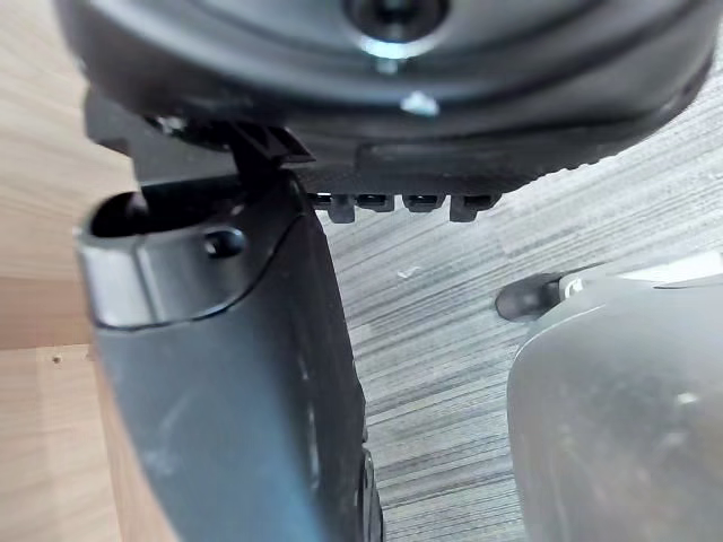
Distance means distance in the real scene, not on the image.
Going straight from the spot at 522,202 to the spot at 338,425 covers 23 inches.
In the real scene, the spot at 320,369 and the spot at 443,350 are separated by 23 inches, point to point.
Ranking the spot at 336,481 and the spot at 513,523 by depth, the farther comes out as the spot at 513,523.
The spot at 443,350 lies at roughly 24 inches from the camera.
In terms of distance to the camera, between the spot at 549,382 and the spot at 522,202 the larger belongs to the spot at 522,202.
